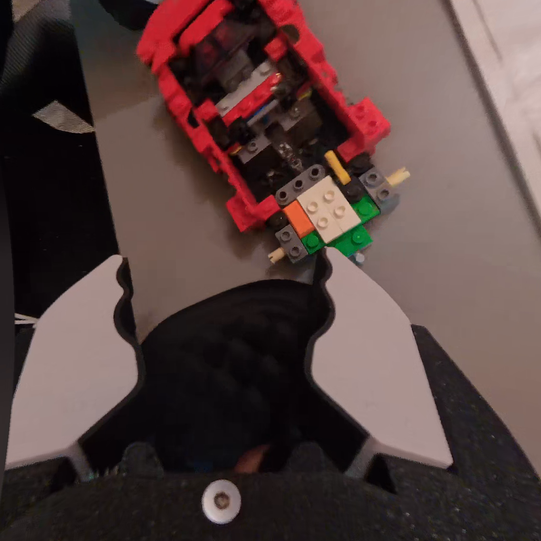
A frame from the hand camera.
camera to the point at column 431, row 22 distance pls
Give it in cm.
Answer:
14.8cm
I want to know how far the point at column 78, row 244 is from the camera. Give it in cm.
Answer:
21.3cm
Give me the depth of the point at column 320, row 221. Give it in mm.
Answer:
140mm
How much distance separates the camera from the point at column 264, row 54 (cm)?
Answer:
15.2cm
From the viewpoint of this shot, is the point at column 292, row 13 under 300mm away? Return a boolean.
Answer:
true
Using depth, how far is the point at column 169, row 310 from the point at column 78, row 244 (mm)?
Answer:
96mm
